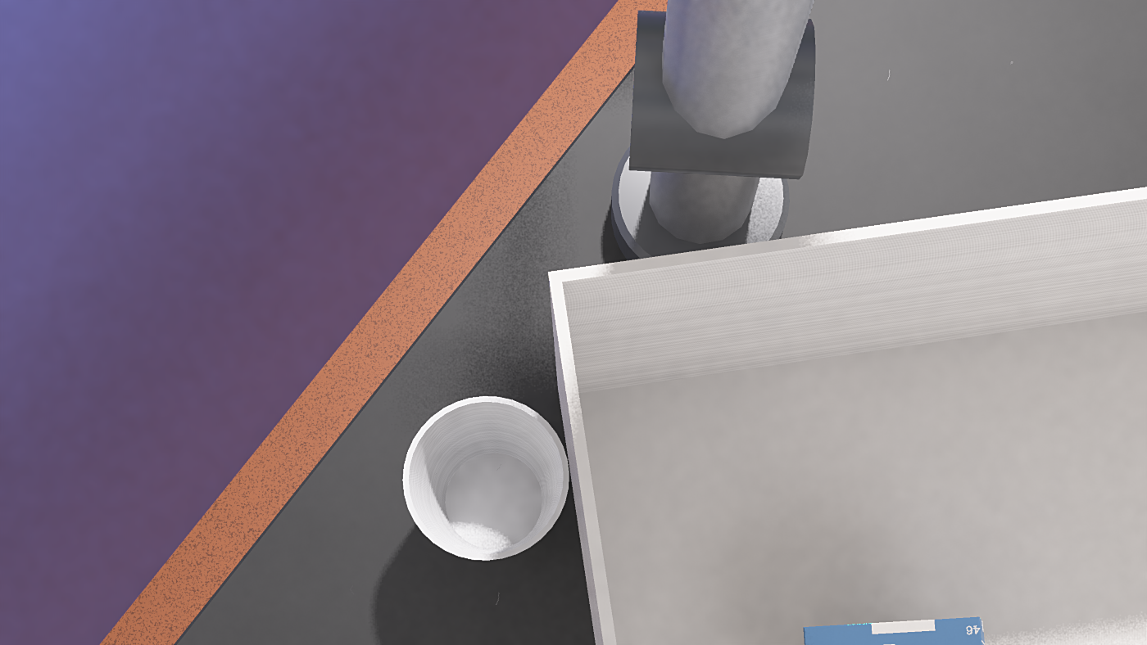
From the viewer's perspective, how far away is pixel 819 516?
3.003ft

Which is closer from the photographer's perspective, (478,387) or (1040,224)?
(1040,224)

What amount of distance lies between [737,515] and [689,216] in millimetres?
170

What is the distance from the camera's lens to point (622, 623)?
0.90 metres

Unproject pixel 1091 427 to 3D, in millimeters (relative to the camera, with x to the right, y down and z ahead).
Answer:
(293, 60, 927)

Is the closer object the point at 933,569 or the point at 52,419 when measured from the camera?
the point at 933,569

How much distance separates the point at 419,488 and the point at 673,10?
0.32 meters

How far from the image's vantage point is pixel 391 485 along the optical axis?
0.93m

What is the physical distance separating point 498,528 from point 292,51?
40.7cm

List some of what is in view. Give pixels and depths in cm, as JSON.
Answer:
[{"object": "cup", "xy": [486, 478], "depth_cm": 92.2}]

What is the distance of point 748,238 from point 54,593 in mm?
758

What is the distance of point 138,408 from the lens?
1.29 meters

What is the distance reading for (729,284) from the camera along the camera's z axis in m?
0.77

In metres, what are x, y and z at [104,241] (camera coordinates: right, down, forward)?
(-0.306, -0.053, 1.070)

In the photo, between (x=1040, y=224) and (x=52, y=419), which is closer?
(x=1040, y=224)

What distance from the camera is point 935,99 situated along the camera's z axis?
0.99 m

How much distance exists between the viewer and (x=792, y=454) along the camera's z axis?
0.93 m

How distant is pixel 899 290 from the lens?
0.82 metres
